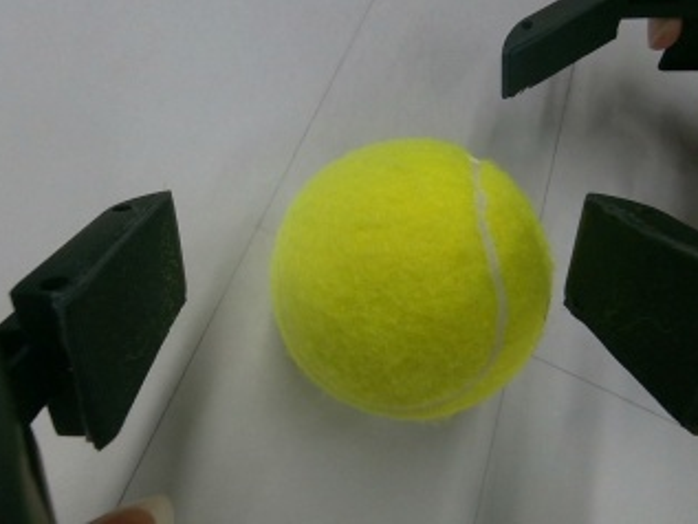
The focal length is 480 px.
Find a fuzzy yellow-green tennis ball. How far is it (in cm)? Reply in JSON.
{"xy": [412, 265], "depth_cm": 8.7}
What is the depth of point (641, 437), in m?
0.160
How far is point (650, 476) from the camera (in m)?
0.155
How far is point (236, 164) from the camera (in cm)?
15.5
